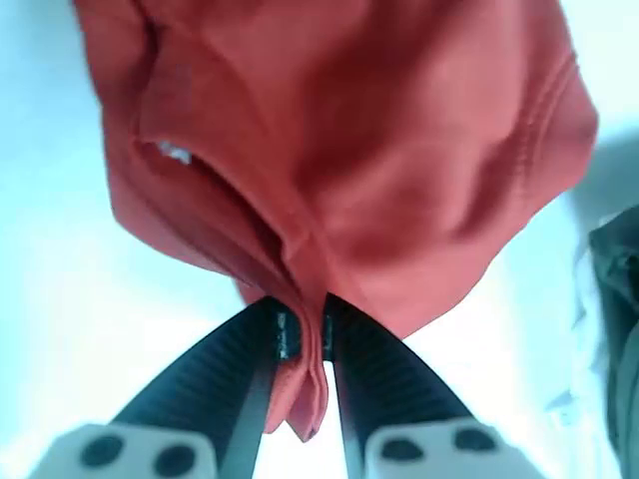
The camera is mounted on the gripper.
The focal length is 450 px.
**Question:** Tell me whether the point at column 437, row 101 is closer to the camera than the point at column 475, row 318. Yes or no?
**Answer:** Yes

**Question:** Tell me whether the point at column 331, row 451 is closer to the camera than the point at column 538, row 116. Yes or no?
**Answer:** No

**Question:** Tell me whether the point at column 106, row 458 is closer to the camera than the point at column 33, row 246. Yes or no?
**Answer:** Yes

